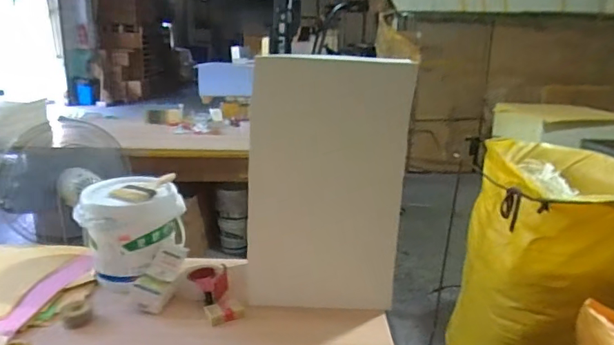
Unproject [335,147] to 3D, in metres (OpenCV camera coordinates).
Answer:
(0.070, -0.061, 1.139)

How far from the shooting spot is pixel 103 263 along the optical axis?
121.6 cm

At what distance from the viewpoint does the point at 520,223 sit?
168.7cm

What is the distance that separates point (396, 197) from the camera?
3.692ft

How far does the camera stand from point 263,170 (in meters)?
1.157

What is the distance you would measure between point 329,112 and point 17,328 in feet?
2.880

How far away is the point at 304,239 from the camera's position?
1.194m

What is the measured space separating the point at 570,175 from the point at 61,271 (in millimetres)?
2138

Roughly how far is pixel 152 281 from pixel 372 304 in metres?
0.559

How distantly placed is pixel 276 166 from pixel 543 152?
154.4 centimetres

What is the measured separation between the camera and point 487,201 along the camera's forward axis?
6.413 feet

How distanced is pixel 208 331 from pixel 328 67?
27.17 inches

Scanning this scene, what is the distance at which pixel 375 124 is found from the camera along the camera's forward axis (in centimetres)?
111.3

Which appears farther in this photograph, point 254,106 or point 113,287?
point 113,287

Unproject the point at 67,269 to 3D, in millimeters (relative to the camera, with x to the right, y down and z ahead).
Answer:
(-674, 273, 1313)

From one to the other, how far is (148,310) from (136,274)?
0.105 meters

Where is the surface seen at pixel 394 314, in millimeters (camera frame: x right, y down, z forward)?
(523, 848, 2778)

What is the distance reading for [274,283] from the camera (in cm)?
120.8

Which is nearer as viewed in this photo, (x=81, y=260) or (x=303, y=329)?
(x=303, y=329)

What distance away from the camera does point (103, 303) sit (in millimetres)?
1169

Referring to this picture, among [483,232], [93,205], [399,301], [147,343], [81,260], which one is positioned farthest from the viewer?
[399,301]

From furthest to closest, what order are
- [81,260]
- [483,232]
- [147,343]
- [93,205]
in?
[483,232] > [81,260] > [93,205] > [147,343]

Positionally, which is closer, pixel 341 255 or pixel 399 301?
pixel 341 255
